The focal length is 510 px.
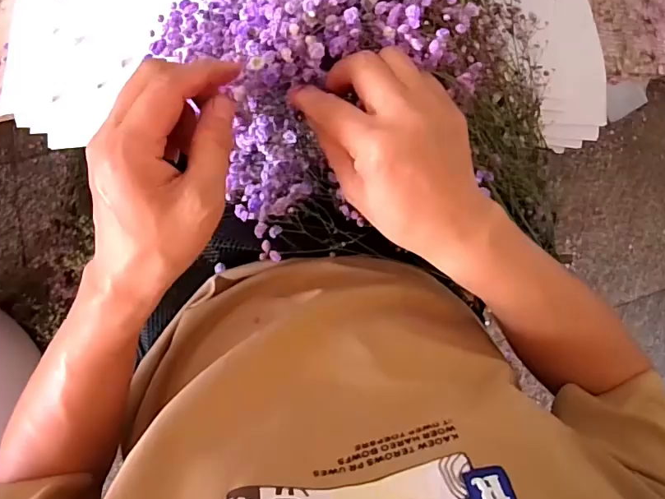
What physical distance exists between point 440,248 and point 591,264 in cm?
111.5

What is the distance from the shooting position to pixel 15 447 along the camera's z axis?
29.2 cm

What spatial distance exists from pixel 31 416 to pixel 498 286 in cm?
32.8

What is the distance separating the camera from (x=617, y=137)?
3.939 feet

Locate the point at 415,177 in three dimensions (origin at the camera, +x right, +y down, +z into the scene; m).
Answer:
(0.048, -0.040, 0.283)

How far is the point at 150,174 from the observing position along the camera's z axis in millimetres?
234

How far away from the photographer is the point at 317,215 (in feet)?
1.292

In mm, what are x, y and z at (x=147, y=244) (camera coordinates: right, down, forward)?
(-94, -2, 247)

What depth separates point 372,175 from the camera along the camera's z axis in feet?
0.942

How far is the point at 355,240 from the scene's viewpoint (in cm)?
40.3

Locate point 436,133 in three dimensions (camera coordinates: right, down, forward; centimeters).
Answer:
(6.3, -6.8, 29.1)

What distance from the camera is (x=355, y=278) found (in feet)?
1.238

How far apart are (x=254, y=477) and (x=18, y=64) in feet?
1.505

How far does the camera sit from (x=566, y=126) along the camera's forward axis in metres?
0.526

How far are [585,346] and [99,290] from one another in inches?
12.76

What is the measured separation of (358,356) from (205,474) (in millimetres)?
118

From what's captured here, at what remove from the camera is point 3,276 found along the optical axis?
39.78 inches
